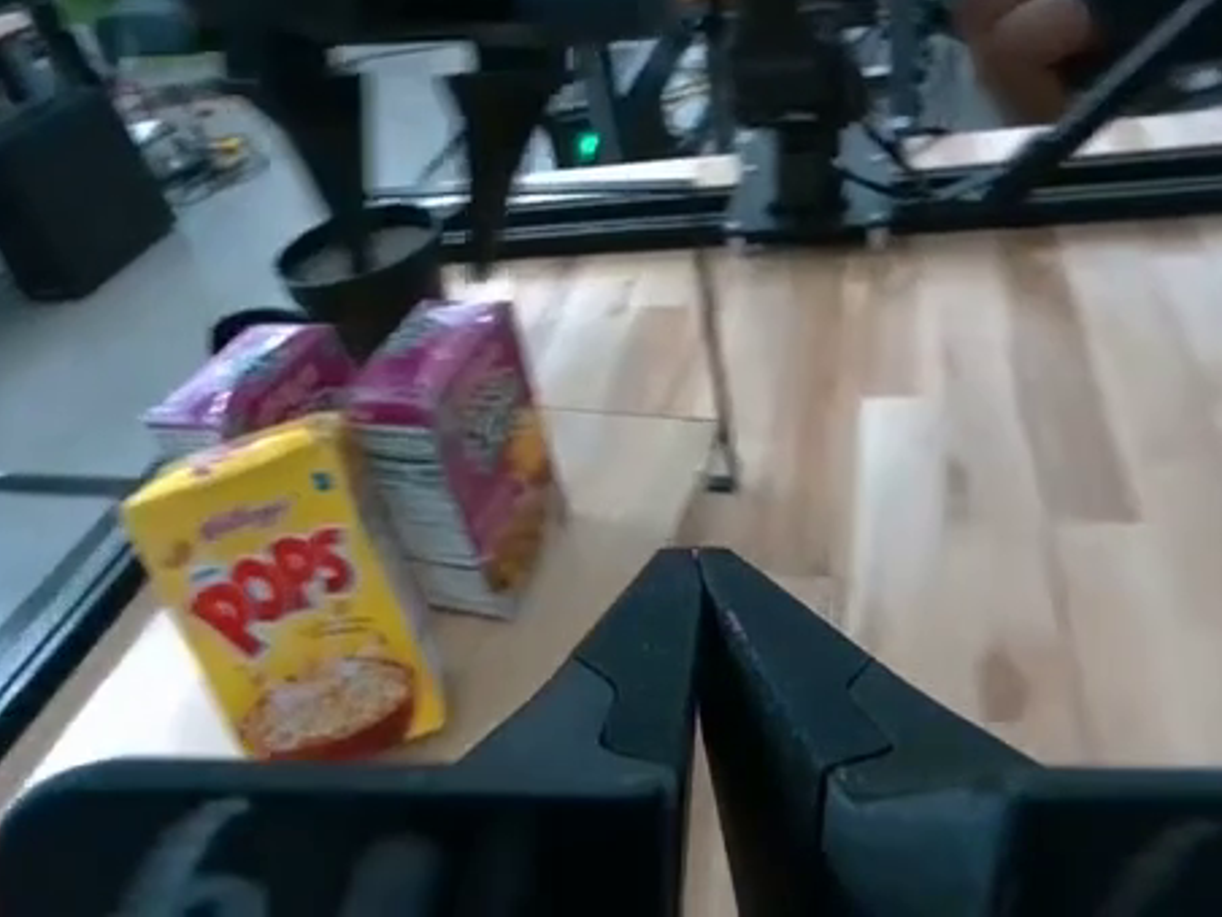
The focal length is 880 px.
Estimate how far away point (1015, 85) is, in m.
1.904
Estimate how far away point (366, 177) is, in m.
0.321
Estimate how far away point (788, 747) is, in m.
0.067
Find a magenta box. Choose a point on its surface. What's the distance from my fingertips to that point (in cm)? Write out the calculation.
Where the fingertips would meet: pixel (703, 591), depth ≈ 11.0 cm
Magenta box: pixel (277, 377), depth ≈ 35.1 cm
Ahead = object depth − fingertip depth = 35.1 − 11.0 = 24.1 cm
Right of the fingertips ≈ -14.8 cm
Down from the fingertips ≈ -4.3 cm
Total distance = √(ahead² + right² + down²) = √(24.1² + (-14.8)² + (-4.3)²) = 28.6 cm
